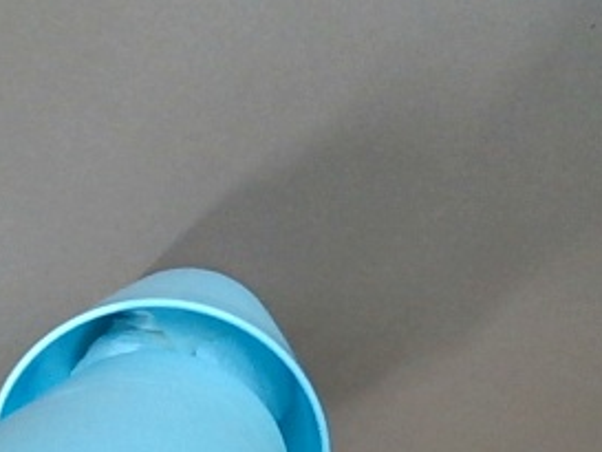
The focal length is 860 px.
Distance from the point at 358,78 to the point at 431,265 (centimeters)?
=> It comes to 6.3 centimeters.
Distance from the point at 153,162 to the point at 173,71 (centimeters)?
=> It comes to 2.8 centimeters.
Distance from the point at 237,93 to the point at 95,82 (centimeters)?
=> It comes to 4.2 centimeters.
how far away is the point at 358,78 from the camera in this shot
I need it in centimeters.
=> Somewhere near 26.0 centimeters.
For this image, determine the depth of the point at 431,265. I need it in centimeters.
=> 27.0 centimeters, roughly.
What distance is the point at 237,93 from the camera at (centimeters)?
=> Around 25.9 centimeters.
